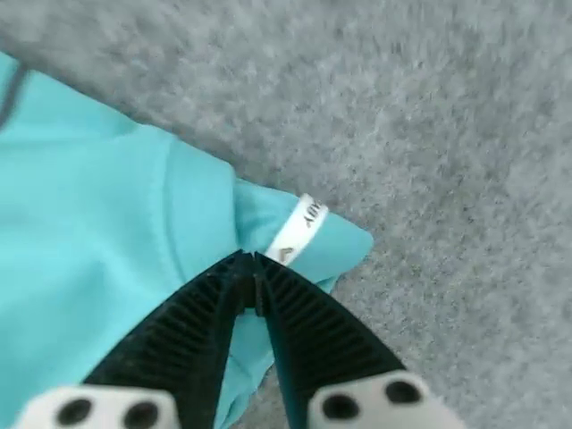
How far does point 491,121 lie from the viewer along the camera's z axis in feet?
0.55

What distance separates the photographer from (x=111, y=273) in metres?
0.13

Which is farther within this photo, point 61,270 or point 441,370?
point 441,370

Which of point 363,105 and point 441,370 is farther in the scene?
point 441,370

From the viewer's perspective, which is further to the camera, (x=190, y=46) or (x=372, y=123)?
(x=372, y=123)

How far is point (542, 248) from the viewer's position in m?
0.19

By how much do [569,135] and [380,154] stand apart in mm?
91

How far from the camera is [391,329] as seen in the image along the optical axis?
179 millimetres

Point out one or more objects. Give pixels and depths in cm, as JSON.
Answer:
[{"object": "small white label", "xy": [299, 228], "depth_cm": 13.3}, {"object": "teal cloth", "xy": [98, 232], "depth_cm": 12.8}]

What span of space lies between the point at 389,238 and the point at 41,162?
0.419ft

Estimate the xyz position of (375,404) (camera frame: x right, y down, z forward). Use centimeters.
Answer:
(1.7, 3.5, 7.4)

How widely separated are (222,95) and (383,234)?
8.5cm

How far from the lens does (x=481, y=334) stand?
194 millimetres

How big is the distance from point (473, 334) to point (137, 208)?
0.16 metres

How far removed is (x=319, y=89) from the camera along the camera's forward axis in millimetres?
145

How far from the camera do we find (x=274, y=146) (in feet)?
0.48

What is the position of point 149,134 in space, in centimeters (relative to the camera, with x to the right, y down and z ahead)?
(-4.0, -2.3, 12.4)

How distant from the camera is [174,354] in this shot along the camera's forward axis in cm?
8.8
